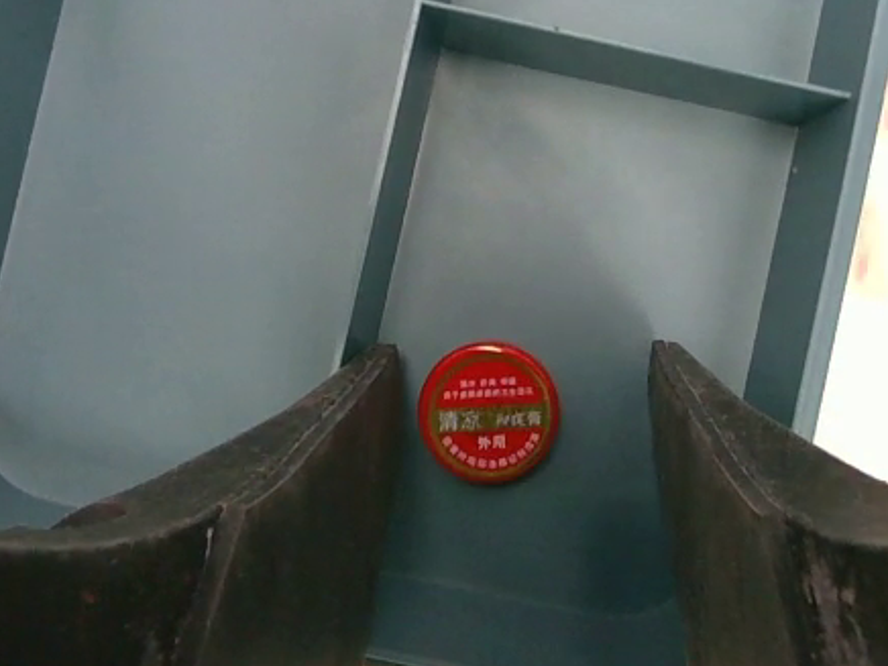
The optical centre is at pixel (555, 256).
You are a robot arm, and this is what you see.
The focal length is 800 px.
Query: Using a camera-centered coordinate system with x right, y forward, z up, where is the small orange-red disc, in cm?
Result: (-1.2, 14.5, -2.6)
